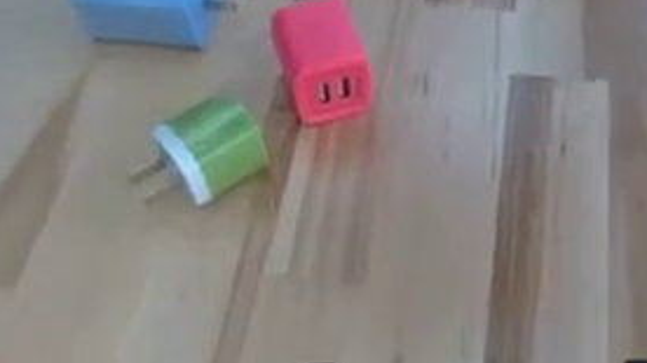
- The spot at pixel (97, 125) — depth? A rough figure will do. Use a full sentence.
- The distance between the lens and the spot at pixel (97, 125) is 14in.
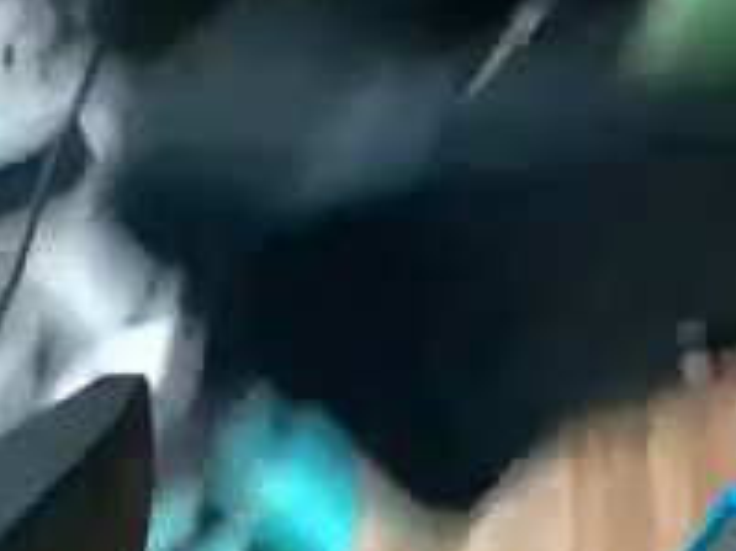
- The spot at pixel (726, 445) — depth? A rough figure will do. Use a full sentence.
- The distance between the lens and the spot at pixel (726, 445) is 20in.
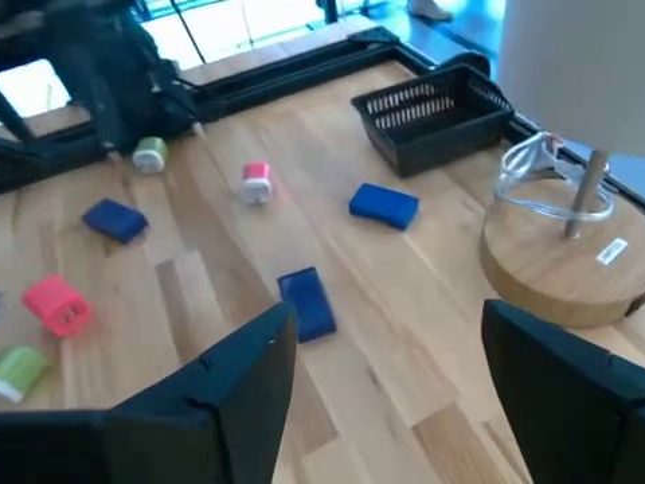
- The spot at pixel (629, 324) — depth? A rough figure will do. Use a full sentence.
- The distance between the lens and the spot at pixel (629, 324) is 12in.
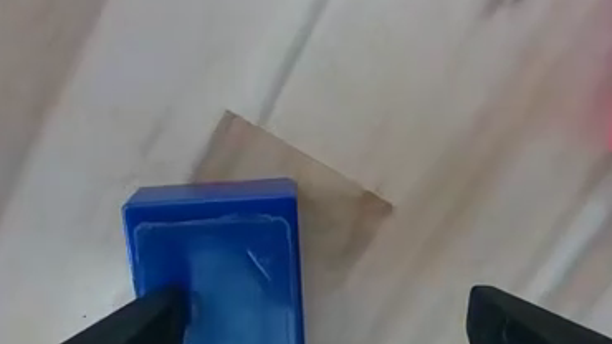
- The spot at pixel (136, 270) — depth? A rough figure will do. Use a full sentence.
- The distance between the lens and the spot at pixel (136, 270) is 4in.
